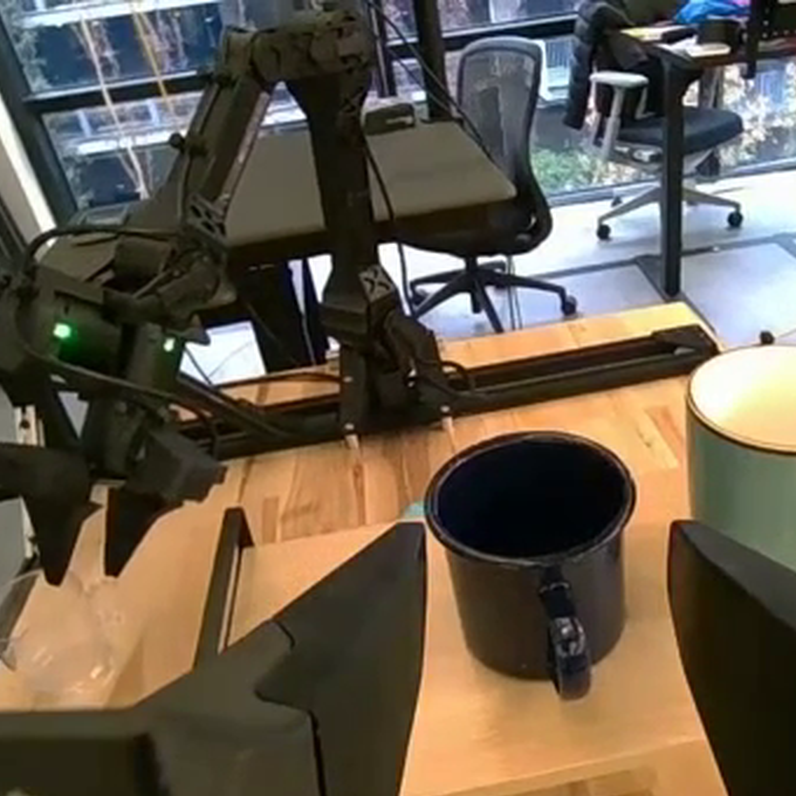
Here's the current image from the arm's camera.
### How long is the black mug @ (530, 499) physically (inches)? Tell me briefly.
Physically, the black mug @ (530, 499) is about 4.9 in in length.

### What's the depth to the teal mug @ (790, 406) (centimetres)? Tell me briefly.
The range from the camera to the teal mug @ (790, 406) is 35.4 cm.

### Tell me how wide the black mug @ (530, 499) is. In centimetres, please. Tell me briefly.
The breadth of the black mug @ (530, 499) is about 8.1 cm.

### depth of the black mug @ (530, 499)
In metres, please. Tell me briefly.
In camera coordinates, the black mug @ (530, 499) has a depth of 0.418 m.

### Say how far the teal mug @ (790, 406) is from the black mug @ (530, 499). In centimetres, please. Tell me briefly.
Measured in 3D, the distance from the teal mug @ (790, 406) to the black mug @ (530, 499) is 14.3 cm.

